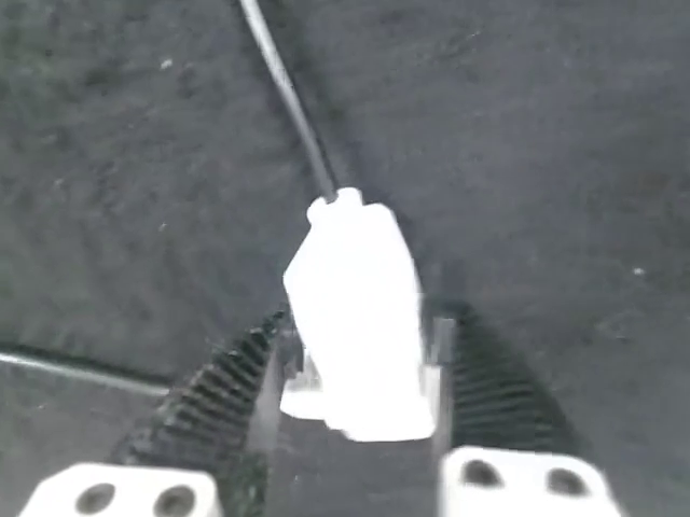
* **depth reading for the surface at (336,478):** 16.5 cm.
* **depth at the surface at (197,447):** 8.4 cm.
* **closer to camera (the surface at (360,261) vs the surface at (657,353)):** The surface at (360,261).
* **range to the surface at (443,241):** 12.3 cm.
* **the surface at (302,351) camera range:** 12.4 cm.
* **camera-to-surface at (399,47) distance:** 10.1 cm.
